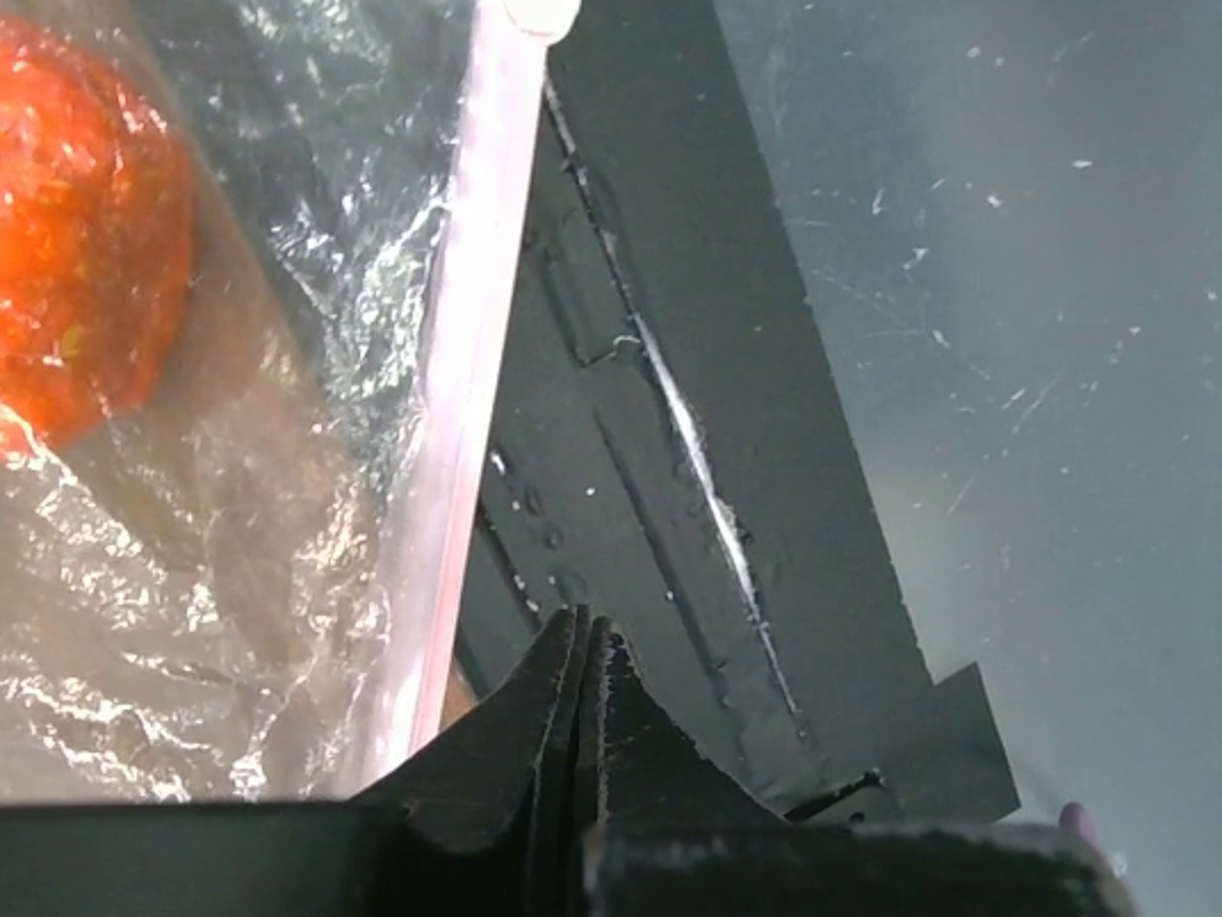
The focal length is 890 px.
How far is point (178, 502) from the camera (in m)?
0.220
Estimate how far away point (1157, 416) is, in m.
0.303
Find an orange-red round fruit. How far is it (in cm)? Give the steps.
Location: (44, 197)
Opposite edges: (43, 30), (43, 445)
Span in the image = 445 - 30 = 415 px
Actual span ≈ 8.7 cm
Distance from the camera = focal length * actual span / span in the image = 890 * 8.7 / 415 = 18.7 cm
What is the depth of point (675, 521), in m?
0.262
